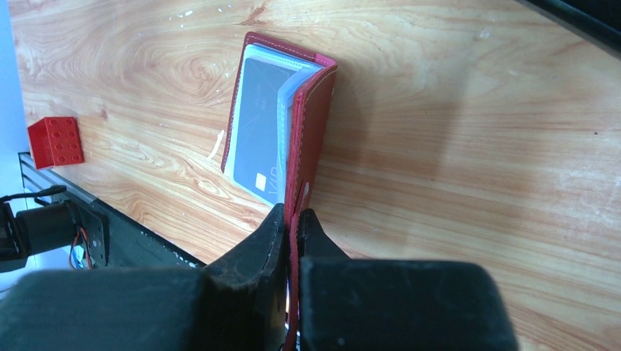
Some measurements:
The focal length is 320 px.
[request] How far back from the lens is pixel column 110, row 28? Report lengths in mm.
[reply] 326 millimetres
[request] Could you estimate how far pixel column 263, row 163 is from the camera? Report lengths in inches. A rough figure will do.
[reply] 8 inches
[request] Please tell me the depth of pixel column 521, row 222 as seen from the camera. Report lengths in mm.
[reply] 133 millimetres
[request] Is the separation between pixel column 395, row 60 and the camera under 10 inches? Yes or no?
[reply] yes
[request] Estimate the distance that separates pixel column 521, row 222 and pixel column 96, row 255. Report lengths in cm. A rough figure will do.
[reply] 49 centimetres
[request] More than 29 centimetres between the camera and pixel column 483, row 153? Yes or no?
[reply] no
